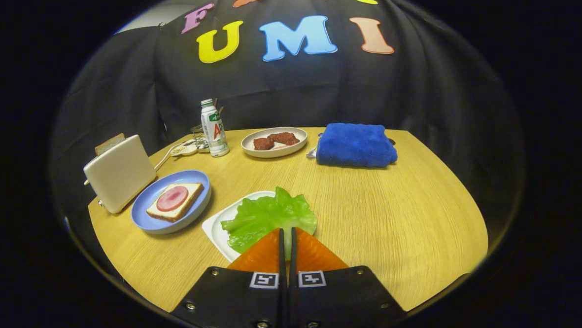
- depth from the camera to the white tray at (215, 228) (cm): 20.5
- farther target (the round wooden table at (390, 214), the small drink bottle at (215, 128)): small drink bottle
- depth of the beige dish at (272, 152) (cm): 41.7
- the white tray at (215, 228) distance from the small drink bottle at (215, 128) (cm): 35.9
